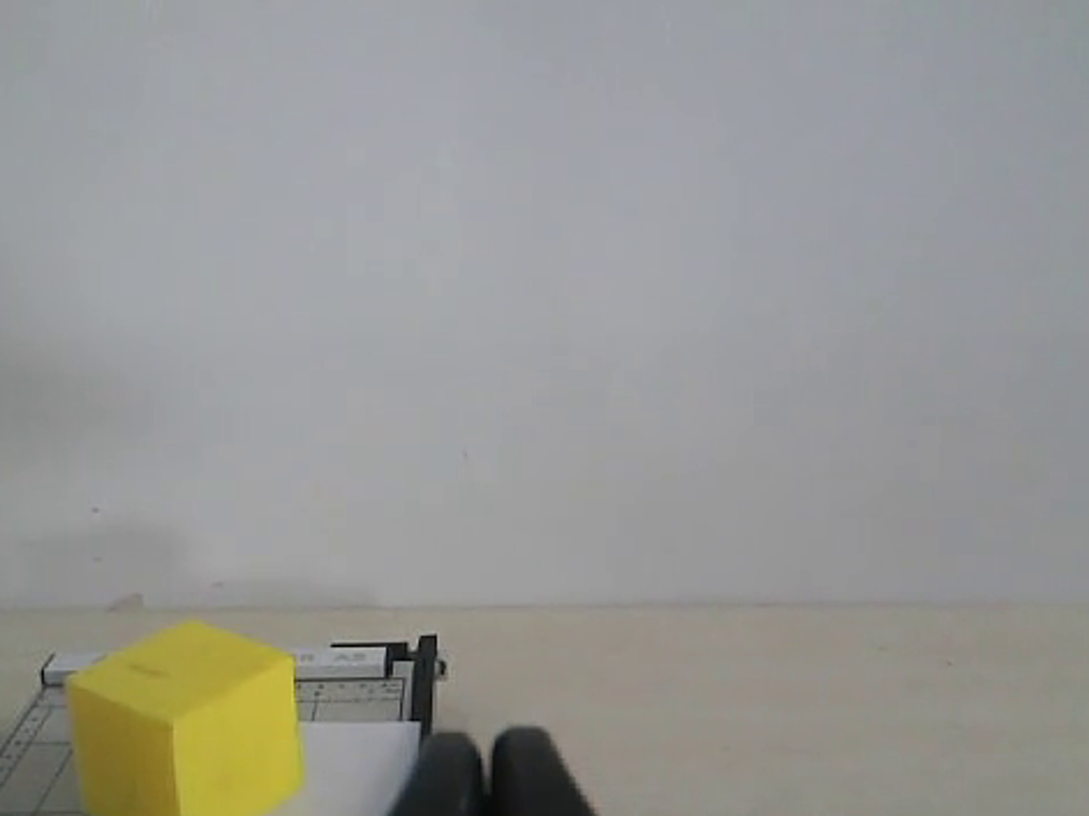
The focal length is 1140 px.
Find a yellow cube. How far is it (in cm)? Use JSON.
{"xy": [188, 733], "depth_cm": 40.2}
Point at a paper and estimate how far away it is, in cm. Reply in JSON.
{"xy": [329, 812], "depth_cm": 44.5}
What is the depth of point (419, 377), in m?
0.652
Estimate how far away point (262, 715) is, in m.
0.431
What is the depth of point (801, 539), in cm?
69.1
